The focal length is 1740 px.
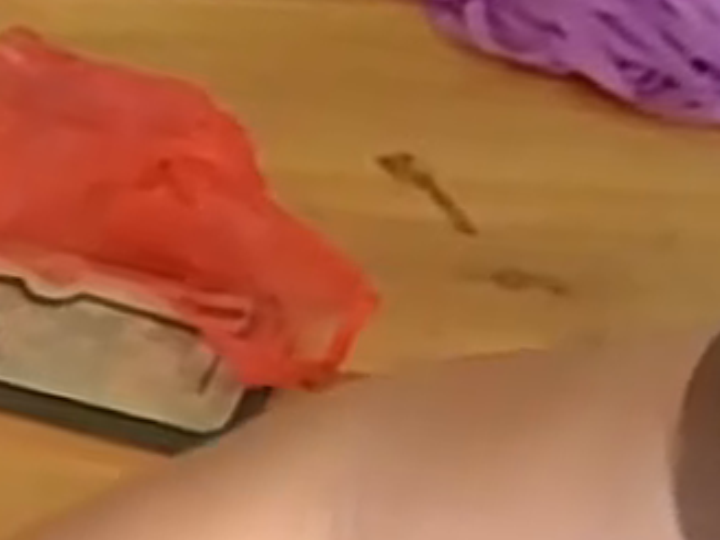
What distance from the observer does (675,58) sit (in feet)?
2.584

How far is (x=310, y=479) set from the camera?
0.415 metres

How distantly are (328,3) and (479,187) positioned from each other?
6.42 inches

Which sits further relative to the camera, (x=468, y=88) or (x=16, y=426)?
(x=468, y=88)

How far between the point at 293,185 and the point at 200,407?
140 millimetres

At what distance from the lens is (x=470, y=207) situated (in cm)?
72.7

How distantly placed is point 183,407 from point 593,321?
16.8 centimetres

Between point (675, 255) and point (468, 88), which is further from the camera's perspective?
point (468, 88)

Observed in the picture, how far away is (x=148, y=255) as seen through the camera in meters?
0.650

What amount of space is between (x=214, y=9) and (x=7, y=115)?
16.3 cm

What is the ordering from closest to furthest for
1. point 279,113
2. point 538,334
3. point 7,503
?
point 7,503
point 538,334
point 279,113

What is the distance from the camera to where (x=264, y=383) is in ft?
1.985

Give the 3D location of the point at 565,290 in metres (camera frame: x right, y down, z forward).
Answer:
(0.081, 0.008, 0.685)

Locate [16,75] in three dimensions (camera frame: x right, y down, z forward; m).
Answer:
(-0.144, -0.081, 0.725)

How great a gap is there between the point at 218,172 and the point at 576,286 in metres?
0.150

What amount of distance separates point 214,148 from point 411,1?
0.205 m

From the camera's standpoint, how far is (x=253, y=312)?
641 millimetres

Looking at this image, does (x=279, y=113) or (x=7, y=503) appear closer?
(x=7, y=503)

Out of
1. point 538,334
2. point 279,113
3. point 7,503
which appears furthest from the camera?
point 279,113

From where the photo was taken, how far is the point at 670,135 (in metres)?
0.764

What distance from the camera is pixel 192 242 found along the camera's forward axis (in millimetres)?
626

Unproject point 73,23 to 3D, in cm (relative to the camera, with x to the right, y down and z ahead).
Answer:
(-13.8, -11.9, 82.8)

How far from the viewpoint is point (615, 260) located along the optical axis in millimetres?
699
